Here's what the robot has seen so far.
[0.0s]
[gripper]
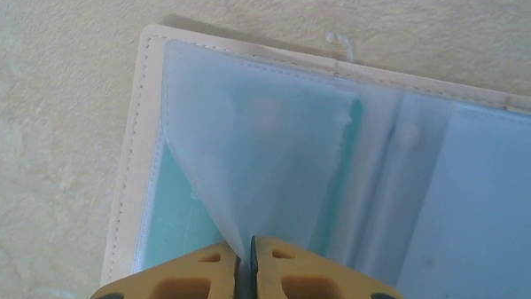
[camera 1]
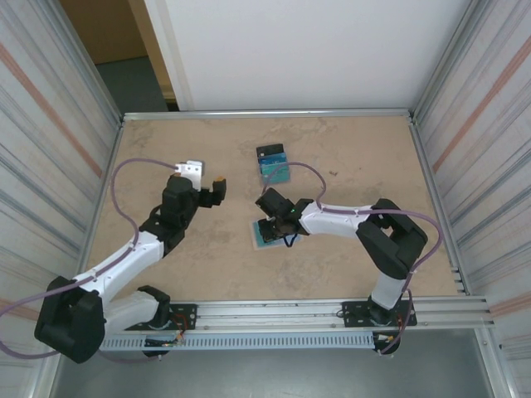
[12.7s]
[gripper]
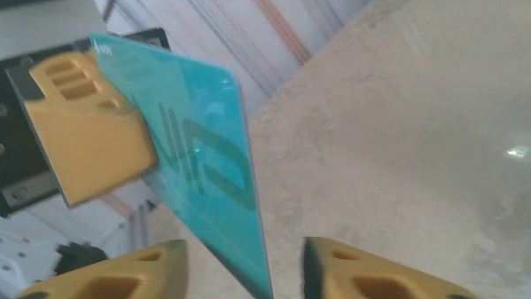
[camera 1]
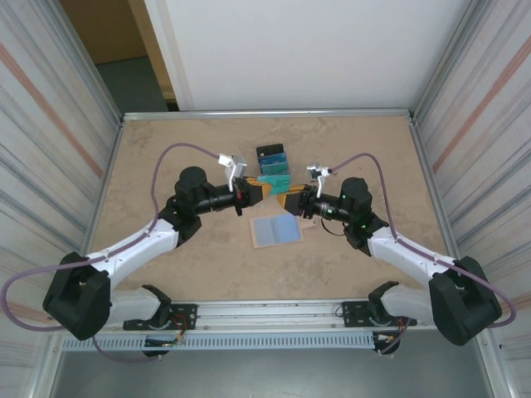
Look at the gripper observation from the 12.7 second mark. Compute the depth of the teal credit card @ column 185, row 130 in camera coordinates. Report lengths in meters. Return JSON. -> {"estimate_m": 0.075}
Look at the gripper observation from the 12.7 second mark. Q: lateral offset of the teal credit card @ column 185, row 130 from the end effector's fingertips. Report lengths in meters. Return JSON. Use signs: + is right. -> {"right_m": -0.013}
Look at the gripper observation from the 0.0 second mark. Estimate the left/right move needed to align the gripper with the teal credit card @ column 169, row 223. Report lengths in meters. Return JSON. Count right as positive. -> {"right_m": -0.025}
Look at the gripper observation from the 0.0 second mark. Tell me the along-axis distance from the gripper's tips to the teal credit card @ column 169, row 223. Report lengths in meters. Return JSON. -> {"estimate_m": 0.017}
